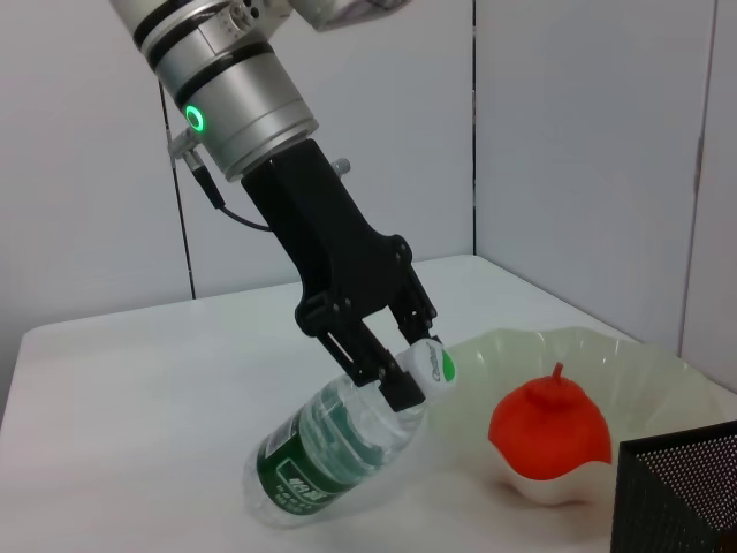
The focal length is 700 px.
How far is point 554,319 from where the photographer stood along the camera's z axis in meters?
0.775

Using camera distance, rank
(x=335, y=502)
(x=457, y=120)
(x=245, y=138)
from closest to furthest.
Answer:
(x=245, y=138) → (x=335, y=502) → (x=457, y=120)

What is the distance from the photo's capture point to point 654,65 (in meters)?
0.629

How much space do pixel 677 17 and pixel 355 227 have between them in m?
0.403

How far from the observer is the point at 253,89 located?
34.5 cm

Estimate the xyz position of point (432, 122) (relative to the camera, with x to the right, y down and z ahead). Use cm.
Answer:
(7.5, -20.8, 93.3)

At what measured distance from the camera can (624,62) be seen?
26.17 inches

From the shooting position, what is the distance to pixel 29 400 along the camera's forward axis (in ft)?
2.167

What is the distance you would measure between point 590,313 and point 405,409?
45.8cm

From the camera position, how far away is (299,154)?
1.157 ft

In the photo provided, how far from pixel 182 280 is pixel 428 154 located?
1.199ft

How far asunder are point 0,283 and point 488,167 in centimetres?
62.0

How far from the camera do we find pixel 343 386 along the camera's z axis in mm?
407

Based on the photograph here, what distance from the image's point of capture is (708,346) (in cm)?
62.7

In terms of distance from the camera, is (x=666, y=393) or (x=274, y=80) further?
(x=666, y=393)

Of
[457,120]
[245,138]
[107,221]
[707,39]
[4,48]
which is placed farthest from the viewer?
[457,120]

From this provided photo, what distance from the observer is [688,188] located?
0.617m

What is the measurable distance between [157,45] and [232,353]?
1.440 ft

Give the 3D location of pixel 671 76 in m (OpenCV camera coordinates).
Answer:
(0.256, -0.175, 0.612)

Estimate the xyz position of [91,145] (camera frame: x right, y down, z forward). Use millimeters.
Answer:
(-326, -152, 806)

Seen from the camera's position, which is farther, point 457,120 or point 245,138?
point 457,120

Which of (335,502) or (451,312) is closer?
(335,502)

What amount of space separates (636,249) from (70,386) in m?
0.568
